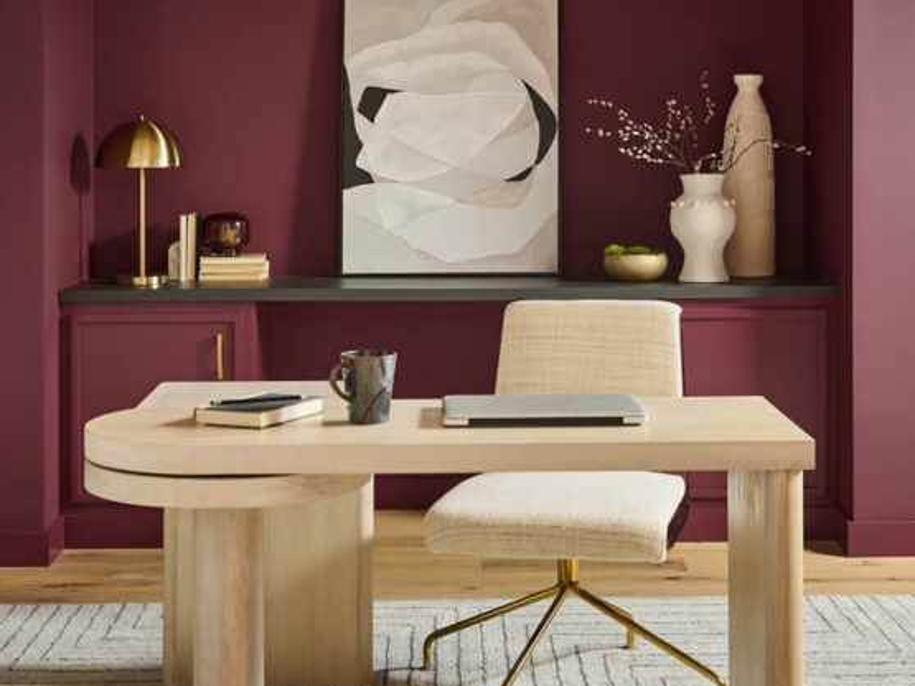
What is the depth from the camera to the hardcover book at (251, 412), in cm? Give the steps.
Edge pixels: (193, 416), (323, 410)
Actual size parallel to the image plane ≈ 24.1 cm
Apparent size = √((323 − 193)² + (416 − 410)²) = 130 px
Focal length ≈ 1290 px
Distance = focal length × actual size / apparent size = 1290 × 24.1 / 130 = 239.1 cm
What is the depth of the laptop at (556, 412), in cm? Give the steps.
Edge pixels: (441, 409), (646, 411)
Actual size parallel to the image plane ≈ 38.1 cm
Apparent size = √((646 − 441)² + (411 − 409)²) = 205 px
Distance = focal length × actual size / apparent size = 1290 × 38.1 / 205 = 239.8 cm
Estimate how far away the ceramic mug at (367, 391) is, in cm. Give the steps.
Edge pixels: (363, 349), (363, 425)
Actual size parallel to the image plane ≈ 14.1 cm
Apparent size = 425 − 349 = 76 px
Distance = focal length × actual size / apparent size = 1290 × 14.1 / 76 = 239.3 cm
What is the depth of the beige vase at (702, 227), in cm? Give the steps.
Edge pixels: (702, 172), (702, 283)
Actual size parallel to the image plane ≈ 36.6 cm
Apparent size = 283 − 172 = 111 px
Distance = focal length × actual size / apparent size = 1290 × 36.6 / 111 = 425.4 cm
